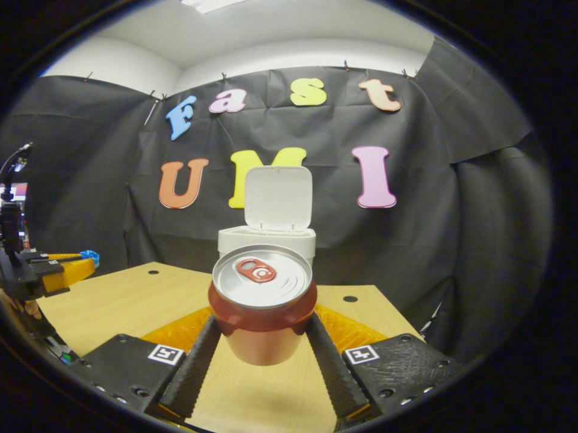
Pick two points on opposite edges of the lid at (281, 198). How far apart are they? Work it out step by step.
Physical size ~ 18.8 cm
Edges: (245, 197), (312, 199)
Size in the image = sqrt((312 - 245)**2 + (199 - 197)**2) = 67 px
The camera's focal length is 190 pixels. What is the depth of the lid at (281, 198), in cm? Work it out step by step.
Distance from the camera = focal length * physical size / size in the image = 190 * 18.8 / 67 = 53.3 cm
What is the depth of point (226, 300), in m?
0.10
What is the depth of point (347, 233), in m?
0.72
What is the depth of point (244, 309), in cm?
9.4
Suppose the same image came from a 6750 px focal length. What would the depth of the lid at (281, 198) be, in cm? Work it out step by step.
Distance from the camera = focal length * physical size / size in the image = 6750 * 18.8 / 67 = 1894.0 cm
